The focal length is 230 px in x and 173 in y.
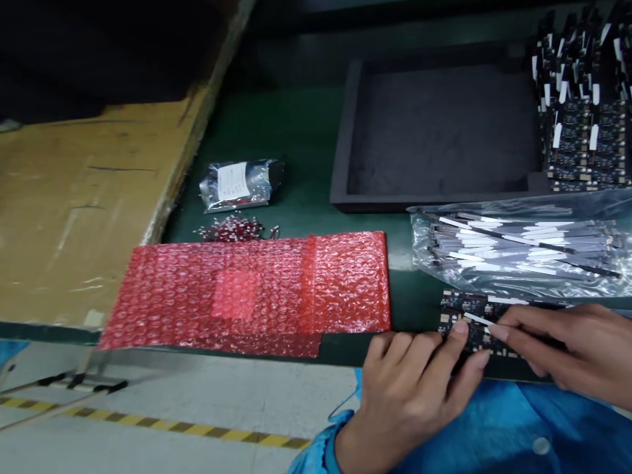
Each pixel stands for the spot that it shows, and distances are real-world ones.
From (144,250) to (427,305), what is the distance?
0.330 m

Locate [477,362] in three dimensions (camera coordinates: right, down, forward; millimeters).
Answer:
(132, 143, 162)

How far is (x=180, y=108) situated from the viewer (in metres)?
0.449

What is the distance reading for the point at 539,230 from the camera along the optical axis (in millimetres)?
178

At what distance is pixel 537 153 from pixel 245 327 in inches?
16.62

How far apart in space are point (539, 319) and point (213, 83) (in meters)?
0.606

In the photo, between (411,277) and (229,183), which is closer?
(411,277)

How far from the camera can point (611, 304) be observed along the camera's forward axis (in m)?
0.136

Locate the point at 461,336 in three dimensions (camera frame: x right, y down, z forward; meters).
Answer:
(0.134, 0.128, 0.187)

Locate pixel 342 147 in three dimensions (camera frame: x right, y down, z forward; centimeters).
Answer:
(3.1, -13.9, 27.3)

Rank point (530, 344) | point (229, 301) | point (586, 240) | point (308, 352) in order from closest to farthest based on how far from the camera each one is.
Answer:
point (530, 344) → point (586, 240) → point (308, 352) → point (229, 301)

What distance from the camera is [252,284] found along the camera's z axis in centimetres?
31.6

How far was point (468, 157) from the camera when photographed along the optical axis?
223 millimetres

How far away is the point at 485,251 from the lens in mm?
201

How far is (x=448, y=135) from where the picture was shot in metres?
0.244

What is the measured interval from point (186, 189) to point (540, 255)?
48.8cm

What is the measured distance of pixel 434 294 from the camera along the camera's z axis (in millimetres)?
218

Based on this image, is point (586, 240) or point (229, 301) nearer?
point (586, 240)

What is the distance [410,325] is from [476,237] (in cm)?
14.6

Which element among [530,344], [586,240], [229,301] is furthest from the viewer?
[229,301]

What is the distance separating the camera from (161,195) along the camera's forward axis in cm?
40.9

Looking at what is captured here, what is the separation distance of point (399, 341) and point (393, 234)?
0.472 ft

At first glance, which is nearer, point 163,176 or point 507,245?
point 507,245
